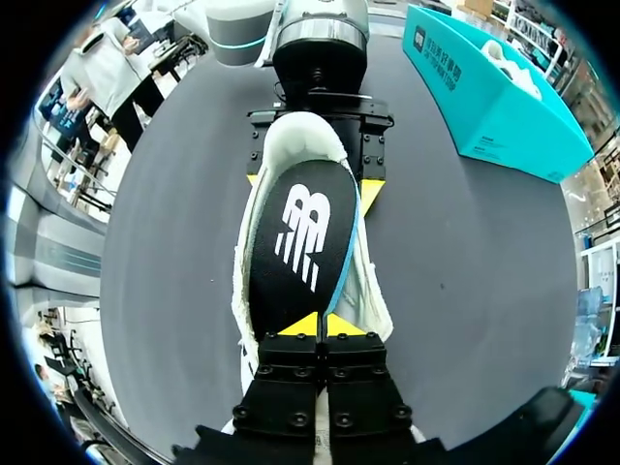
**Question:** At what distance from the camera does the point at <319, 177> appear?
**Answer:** 11.6 cm

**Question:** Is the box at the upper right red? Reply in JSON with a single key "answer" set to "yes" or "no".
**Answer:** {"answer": "no"}

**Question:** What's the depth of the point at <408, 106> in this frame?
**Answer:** 24.1 cm

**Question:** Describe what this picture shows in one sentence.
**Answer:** Black robot grippers with yellow tips are at both ends of a white shoe with a dark insole, with a teal box nearby and people in the background.

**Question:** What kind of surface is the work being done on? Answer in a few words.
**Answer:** A dark grey tabletop

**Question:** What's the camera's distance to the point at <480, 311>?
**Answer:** 16.7 cm

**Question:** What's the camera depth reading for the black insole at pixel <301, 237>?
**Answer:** 11.3 cm

